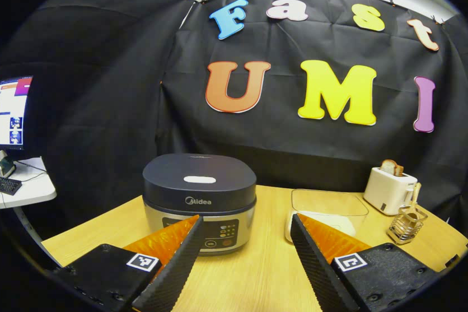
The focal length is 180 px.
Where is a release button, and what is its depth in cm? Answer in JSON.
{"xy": [200, 179], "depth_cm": 25.6}
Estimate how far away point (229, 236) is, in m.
0.250
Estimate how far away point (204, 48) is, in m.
0.784
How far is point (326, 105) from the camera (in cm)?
63.1
